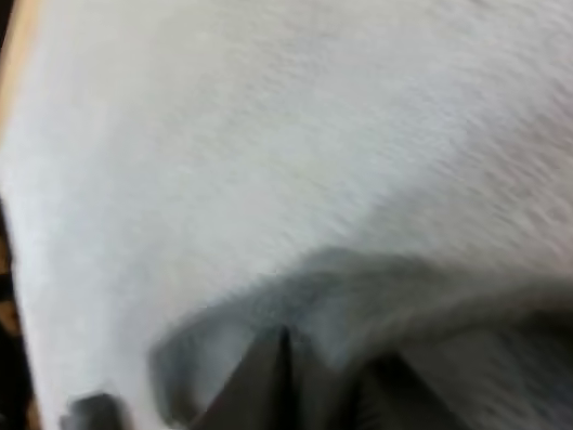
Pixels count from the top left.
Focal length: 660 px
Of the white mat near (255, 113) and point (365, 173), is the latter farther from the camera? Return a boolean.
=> false
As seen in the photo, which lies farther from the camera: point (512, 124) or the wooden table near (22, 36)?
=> the wooden table near (22, 36)
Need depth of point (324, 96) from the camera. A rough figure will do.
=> approximately 22 cm
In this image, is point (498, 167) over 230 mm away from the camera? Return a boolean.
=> false
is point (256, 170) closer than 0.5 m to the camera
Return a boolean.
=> true
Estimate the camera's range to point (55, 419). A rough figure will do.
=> approximately 58 cm
